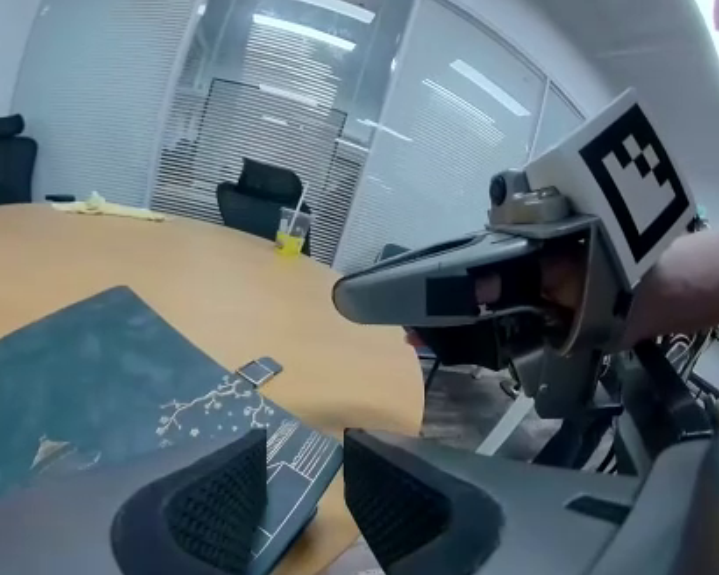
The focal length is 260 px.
What's the depth of the point at column 483, row 390 in this frame? Reply in plain English. Answer: Roughly 193.6 cm.
Can you see whether the point at column 381, row 300 or the point at column 214, row 151 is farther from the camera? Reply in plain English. Answer: That would be the point at column 214, row 151.
So how far away from us is the point at column 170, row 195 in this picture? Reply in plain English. Answer: About 112.1 cm from the camera.
